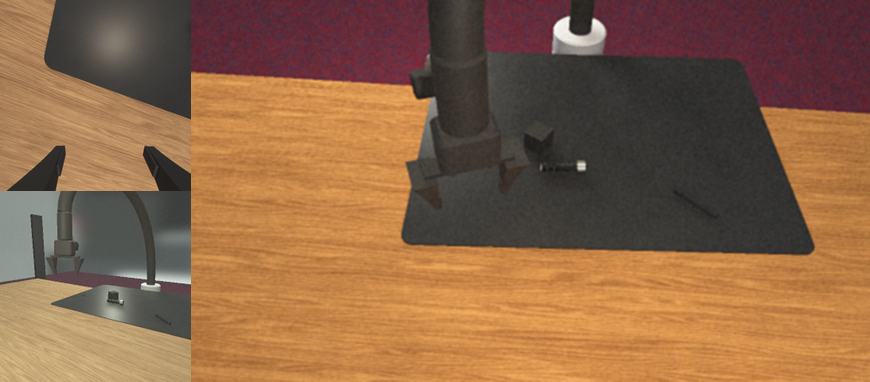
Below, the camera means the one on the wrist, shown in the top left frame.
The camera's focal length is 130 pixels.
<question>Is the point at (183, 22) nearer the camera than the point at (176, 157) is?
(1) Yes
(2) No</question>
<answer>1</answer>
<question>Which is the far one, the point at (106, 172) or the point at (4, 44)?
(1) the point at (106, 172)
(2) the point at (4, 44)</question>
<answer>1</answer>
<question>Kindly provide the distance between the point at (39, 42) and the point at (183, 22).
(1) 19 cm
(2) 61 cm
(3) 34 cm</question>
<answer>1</answer>
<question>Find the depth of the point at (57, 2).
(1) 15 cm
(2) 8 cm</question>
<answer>1</answer>
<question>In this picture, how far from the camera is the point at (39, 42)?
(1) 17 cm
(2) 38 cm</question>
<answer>1</answer>
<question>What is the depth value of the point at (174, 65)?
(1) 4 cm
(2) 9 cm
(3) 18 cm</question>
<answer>3</answer>
